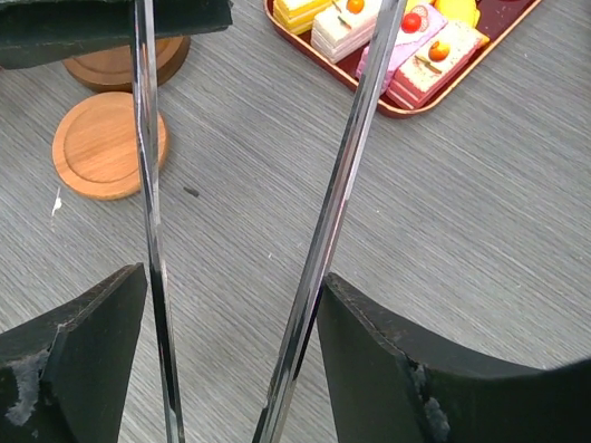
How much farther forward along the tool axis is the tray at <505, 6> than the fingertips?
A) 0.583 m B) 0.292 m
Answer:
B
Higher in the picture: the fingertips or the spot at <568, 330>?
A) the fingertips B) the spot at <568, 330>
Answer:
A
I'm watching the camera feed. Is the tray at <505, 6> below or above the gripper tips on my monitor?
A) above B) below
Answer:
A
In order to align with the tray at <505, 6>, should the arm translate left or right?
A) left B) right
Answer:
B
